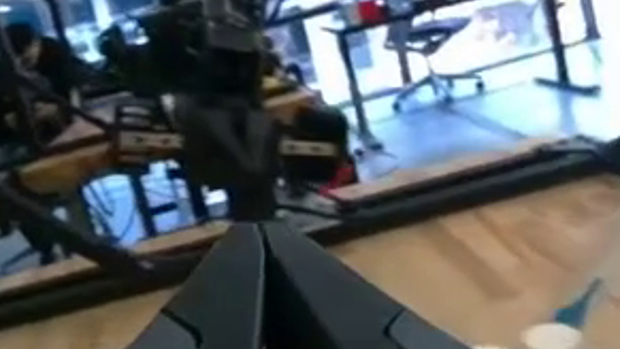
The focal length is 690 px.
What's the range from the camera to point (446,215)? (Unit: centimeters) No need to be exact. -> I'd say 73 cm.
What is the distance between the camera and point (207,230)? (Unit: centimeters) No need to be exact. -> It's 80 cm away.
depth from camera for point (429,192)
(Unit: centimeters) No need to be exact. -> 77 cm from the camera.
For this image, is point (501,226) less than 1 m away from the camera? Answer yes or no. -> yes
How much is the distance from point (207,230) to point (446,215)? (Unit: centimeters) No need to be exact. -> Somewhere around 27 cm.
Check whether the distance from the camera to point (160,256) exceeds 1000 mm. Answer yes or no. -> no
